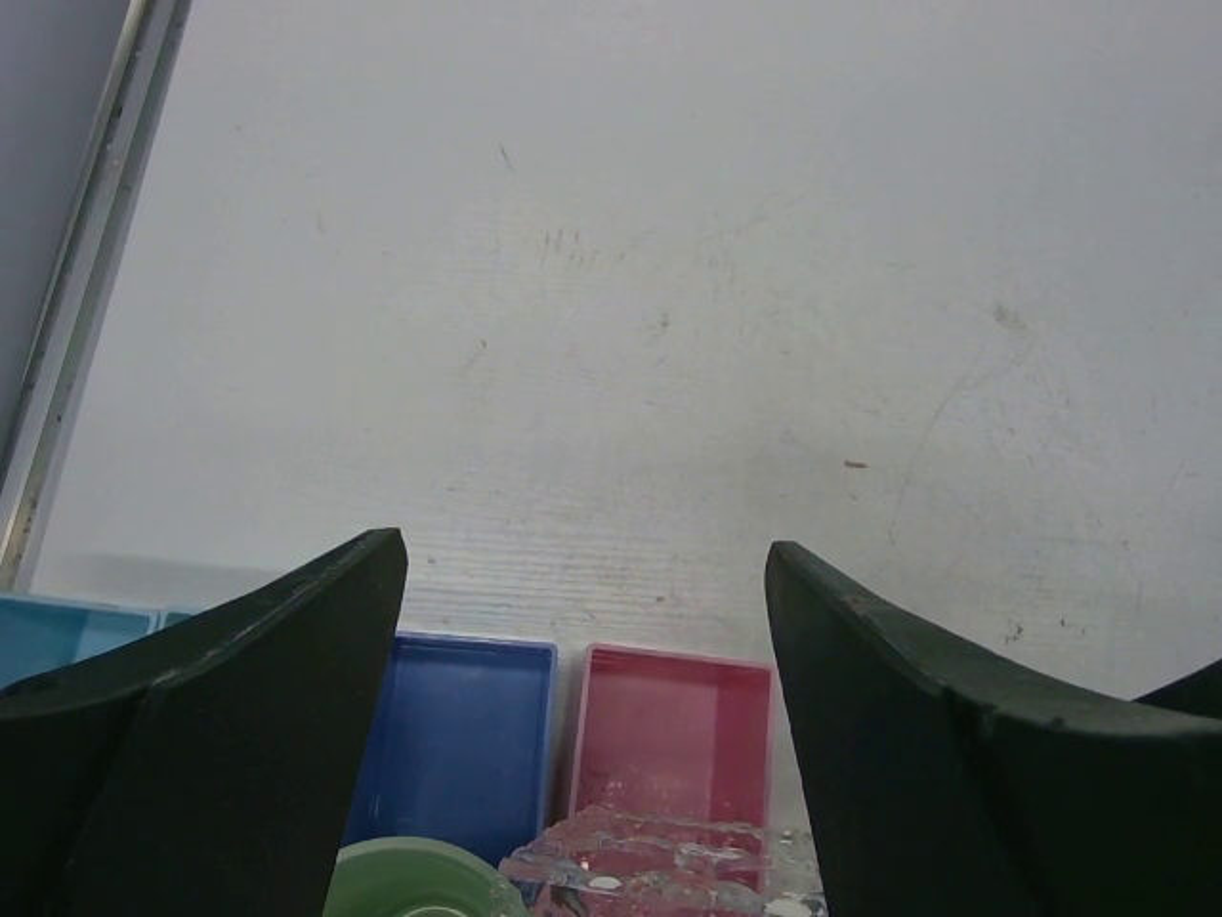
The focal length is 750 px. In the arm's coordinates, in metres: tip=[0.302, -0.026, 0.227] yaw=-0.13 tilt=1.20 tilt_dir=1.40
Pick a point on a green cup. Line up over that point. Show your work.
Green cup: at (388, 877)
Going straight down, the gripper lands at: (562, 642)
Offset right in the image ≈ -0.049 m
Offset up in the image ≈ -0.076 m
Image right, in the arm's axes = (cos(yaw), sin(yaw)) = (cos(-0.13), sin(-0.13)) = (0.992, -0.130)
Image up, in the arm's axes = (-sin(yaw), cos(yaw)) = (0.130, 0.992)
Move = offset right × image right + offset up × image up = -0.049 × (0.992, -0.130) + (-0.076) × (0.130, 0.992) = (-0.058, -0.069) m
Goal = tip + move = (0.302, -0.026) + (-0.058, -0.069) = (0.244, -0.095) m
Length of the move = √((-0.058)² + (-0.069)²) = 0.090 m
Lined up to begin with (within 0.02 m)? 0.090 ≥ 0.02, so no
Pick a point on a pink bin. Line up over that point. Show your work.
Pink bin: at (673, 726)
Going straight down, the gripper lands at: (562, 642)
Offset right in the image ≈ 0.051 m
Offset up in the image ≈ -0.038 m
Image right, in the arm's axes = (cos(yaw), sin(yaw)) = (cos(-0.13), sin(-0.13)) = (0.992, -0.130)
Image up, in the arm's axes = (-sin(yaw), cos(yaw)) = (0.130, 0.992)
Move = offset right × image right + offset up × image up = 0.051 × (0.992, -0.130) + (-0.038) × (0.130, 0.992) = (0.046, -0.044) m
Goal = tip + move = (0.302, -0.026) + (0.046, -0.044) = (0.348, -0.070) m
Length of the move = √(0.046² + (-0.044)²) = 0.064 m
Lined up to begin with (within 0.02 m)? 0.064 ≥ 0.02, so no
